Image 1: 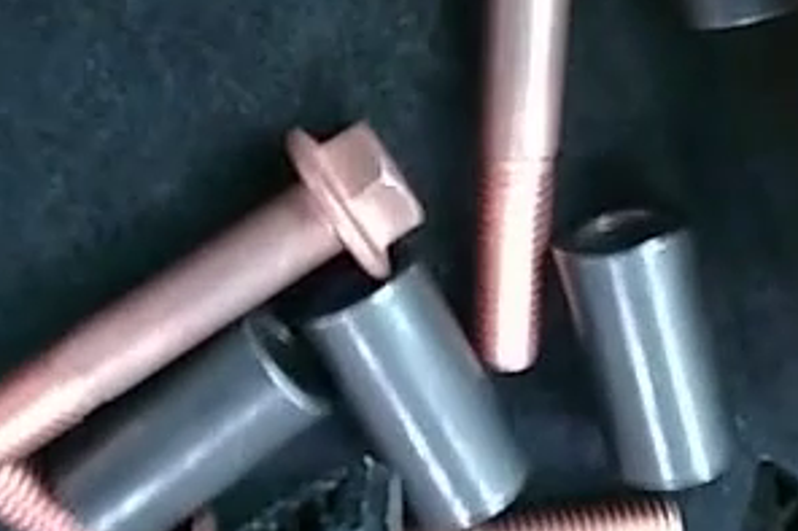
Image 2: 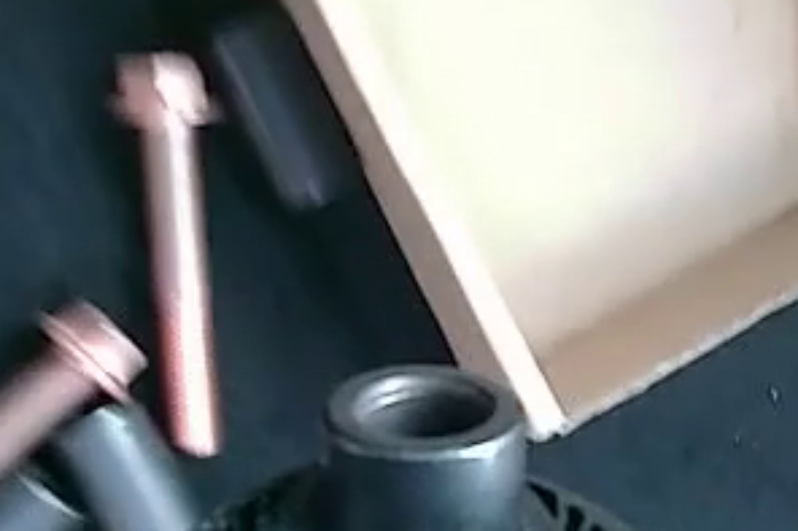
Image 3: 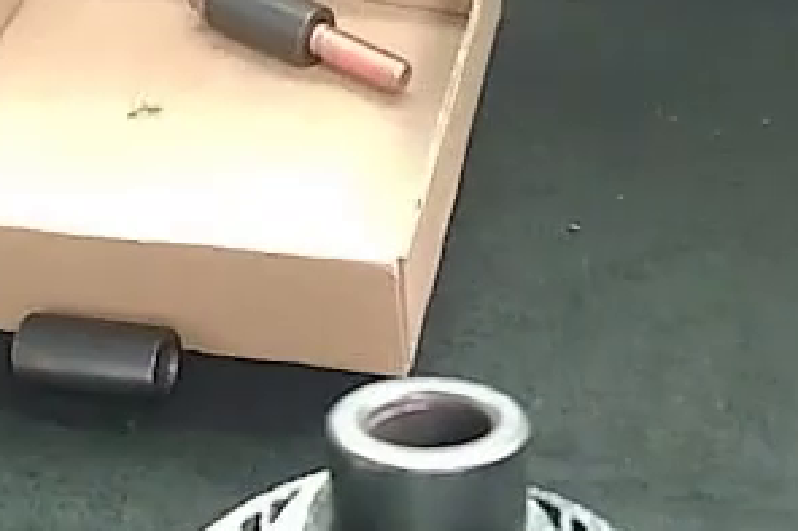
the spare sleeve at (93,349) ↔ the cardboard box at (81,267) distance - 0.020 metres
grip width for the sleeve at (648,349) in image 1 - 0.017 metres
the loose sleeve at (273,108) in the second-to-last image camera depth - 0.230 metres
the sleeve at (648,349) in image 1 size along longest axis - 0.040 metres
